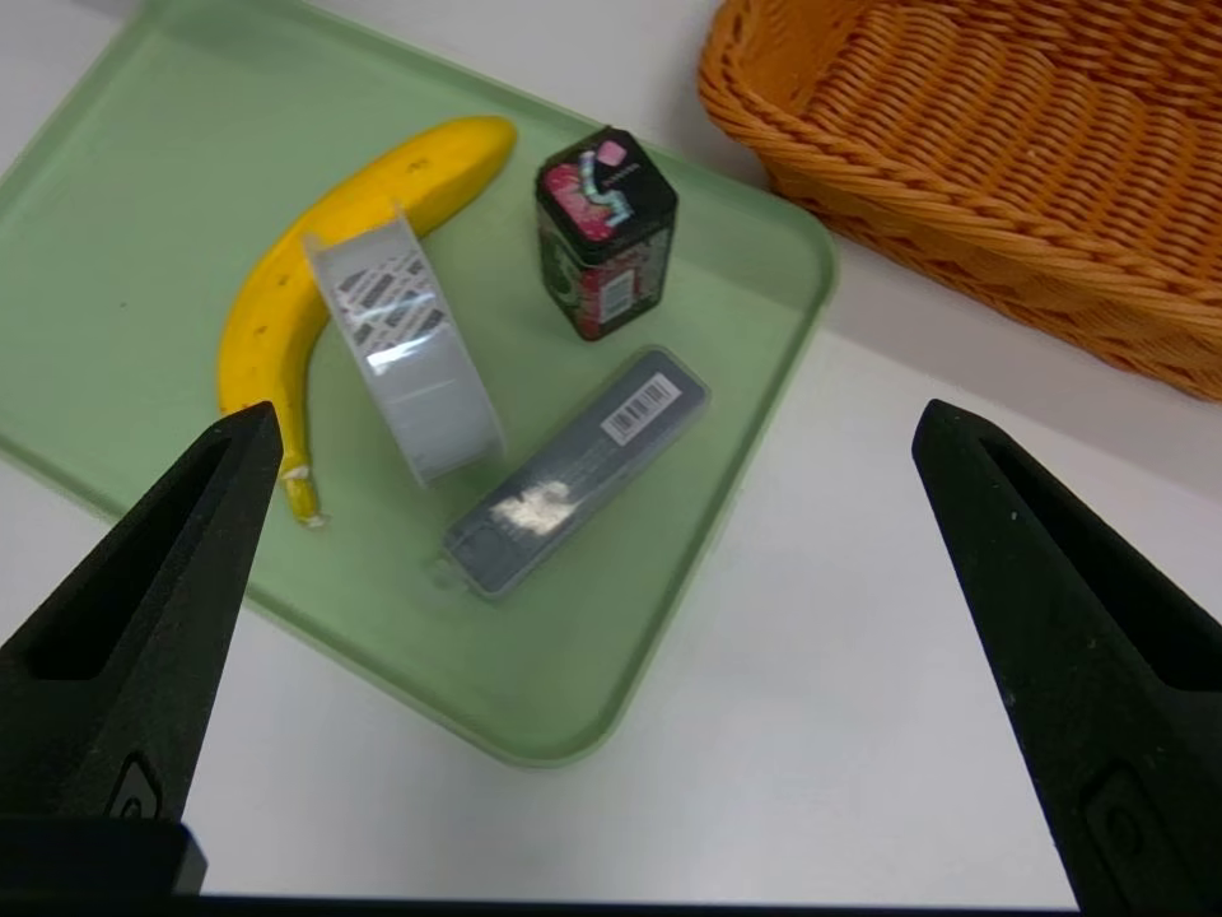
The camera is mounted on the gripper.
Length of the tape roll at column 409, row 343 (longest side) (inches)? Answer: about 3.5 in
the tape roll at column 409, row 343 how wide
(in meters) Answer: about 0.034 m
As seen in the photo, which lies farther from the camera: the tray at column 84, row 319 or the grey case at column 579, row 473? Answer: the tray
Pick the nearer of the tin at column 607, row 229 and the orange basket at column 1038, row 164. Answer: the tin
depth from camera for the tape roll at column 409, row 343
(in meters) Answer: about 0.271 m
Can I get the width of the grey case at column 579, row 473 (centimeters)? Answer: about 3.5 cm
